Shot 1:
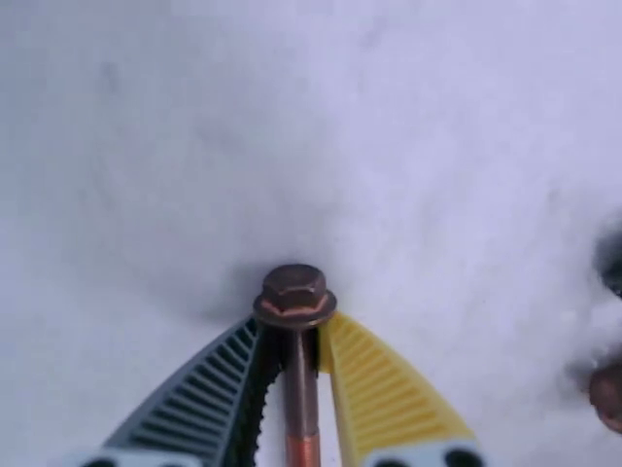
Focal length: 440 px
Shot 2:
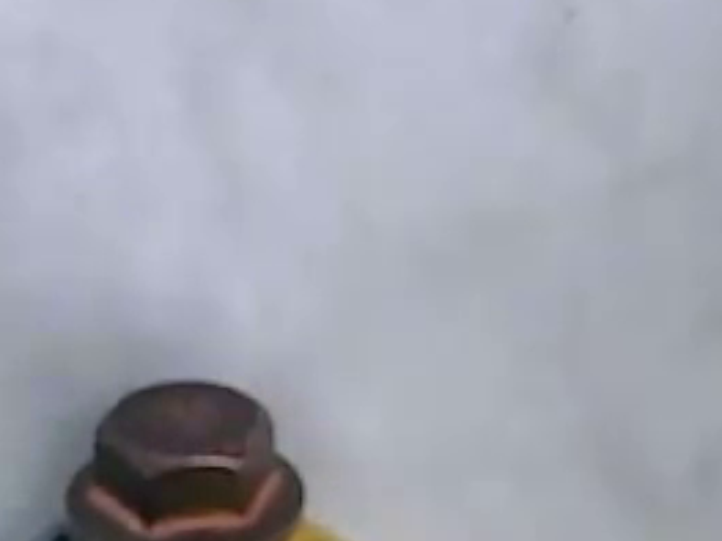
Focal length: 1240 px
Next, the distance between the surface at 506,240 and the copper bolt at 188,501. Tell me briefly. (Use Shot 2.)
Around 4.1 centimeters.
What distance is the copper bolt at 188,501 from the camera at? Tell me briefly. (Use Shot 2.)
I'd say 10.7 centimeters.
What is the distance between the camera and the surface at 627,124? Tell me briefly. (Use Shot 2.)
It's roughly 12.2 centimeters from the lens.
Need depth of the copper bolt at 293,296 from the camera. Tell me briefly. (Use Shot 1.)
About 10.8 centimeters.
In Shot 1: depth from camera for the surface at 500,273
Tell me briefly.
13.2 centimeters from the camera.
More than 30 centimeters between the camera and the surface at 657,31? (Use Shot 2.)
No
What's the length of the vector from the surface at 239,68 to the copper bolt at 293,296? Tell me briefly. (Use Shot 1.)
About 5.8 centimeters, straight-line.
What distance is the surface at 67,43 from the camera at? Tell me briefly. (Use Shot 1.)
Around 10.4 centimeters.
